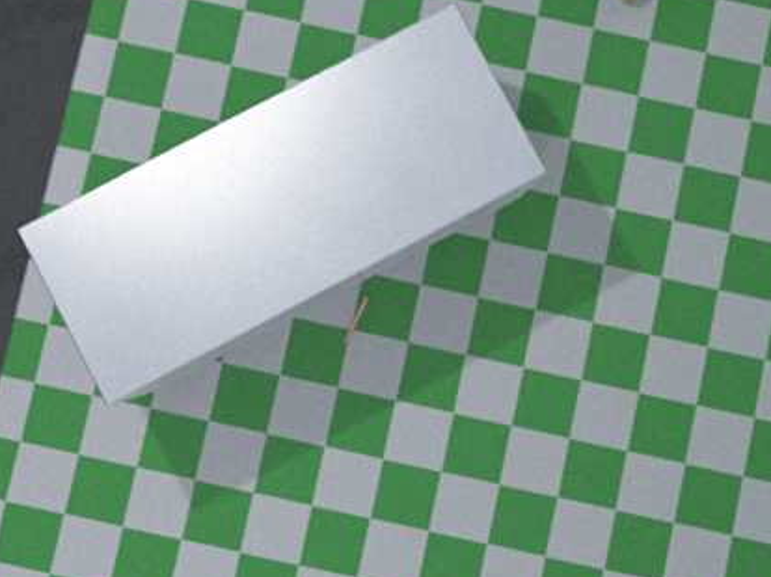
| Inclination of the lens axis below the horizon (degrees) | 88 degrees |
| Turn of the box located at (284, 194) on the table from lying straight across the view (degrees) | 28 degrees |
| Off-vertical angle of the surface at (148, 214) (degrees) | 90 degrees |
